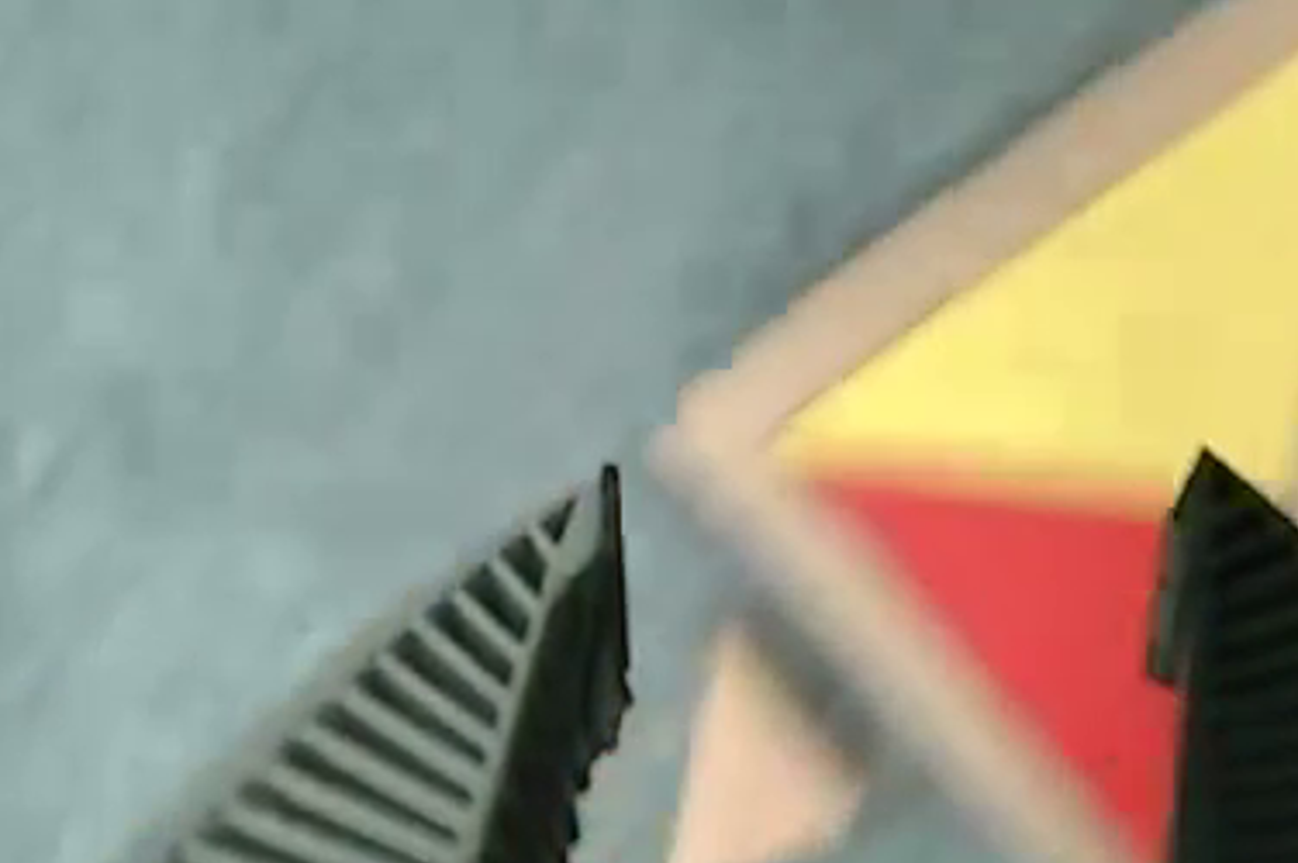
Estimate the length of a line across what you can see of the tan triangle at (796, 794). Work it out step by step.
Actual size ≈ 2.6 cm
Opposite edges: (687, 772), (856, 807)
Apparent size = sqrt((856 - 687)^2 + (807 - 772)^2) = 173 px
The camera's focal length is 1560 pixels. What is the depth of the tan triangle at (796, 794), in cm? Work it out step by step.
Distance = focal length * actual size / apparent size = 1560 * 2.6 / 173 = 23.4 cm
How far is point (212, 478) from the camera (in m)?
0.22
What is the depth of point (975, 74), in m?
0.21
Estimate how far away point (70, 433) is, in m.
0.21
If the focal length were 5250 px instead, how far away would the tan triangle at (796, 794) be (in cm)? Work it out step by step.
Distance = focal length * actual size / apparent size = 5250 * 2.6 / 173 = 78.9 cm
